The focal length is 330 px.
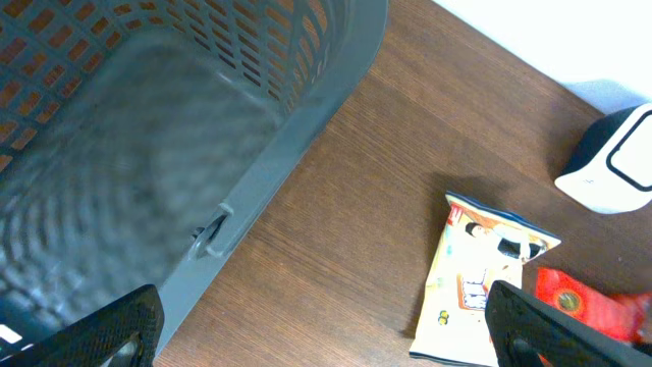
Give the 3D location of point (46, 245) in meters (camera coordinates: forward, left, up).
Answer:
(0.362, 0.312, -0.067)

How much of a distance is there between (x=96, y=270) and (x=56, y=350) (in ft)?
1.23

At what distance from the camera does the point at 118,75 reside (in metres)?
0.38

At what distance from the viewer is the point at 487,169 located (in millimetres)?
459

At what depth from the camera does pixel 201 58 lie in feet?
1.30

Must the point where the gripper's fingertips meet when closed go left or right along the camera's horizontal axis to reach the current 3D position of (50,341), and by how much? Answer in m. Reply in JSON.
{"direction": "left", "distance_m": 0.053}

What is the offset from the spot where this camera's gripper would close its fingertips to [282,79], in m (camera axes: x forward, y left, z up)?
(0.238, 0.045, 0.140)

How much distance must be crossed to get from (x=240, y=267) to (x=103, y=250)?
15.3 centimetres

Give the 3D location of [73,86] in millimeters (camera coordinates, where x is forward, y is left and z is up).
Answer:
(359, 279, 108)

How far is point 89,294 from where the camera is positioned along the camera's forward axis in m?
0.36

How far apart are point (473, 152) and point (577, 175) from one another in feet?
0.43

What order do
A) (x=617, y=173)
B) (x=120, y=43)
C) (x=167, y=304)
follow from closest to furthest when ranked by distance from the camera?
(x=167, y=304) → (x=120, y=43) → (x=617, y=173)

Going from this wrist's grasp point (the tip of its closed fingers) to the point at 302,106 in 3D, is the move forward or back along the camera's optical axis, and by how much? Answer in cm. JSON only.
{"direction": "forward", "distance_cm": 5.4}

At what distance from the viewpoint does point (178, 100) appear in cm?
39.2

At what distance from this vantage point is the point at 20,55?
0.30 meters

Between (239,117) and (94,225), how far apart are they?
205 millimetres

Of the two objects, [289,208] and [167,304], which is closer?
[167,304]

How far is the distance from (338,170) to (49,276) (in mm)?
351

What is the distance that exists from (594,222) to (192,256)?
544 millimetres

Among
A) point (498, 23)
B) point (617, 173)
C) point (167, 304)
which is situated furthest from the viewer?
point (498, 23)

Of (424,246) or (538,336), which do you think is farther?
(424,246)

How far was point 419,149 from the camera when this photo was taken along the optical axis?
0.45 metres

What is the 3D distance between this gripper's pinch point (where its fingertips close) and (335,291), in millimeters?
339

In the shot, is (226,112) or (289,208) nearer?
(226,112)

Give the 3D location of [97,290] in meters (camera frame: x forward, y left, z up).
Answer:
(0.364, 0.257, -0.117)

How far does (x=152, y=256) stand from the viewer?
0.37 metres

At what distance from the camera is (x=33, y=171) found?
0.36 metres
